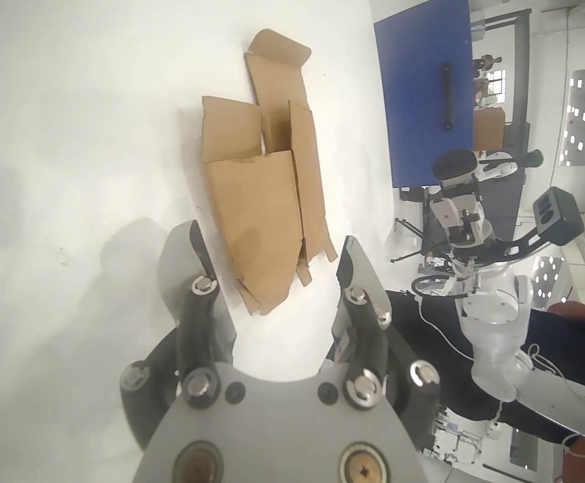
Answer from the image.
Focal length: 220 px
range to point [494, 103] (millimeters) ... 4110
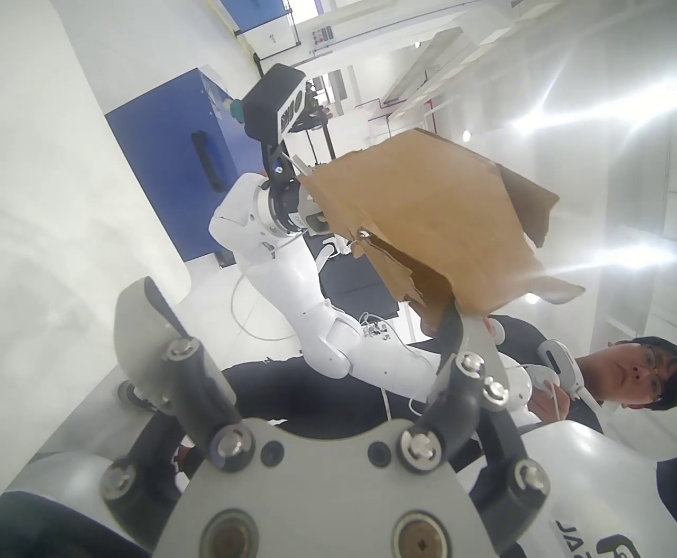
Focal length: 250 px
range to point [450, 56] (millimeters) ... 5479
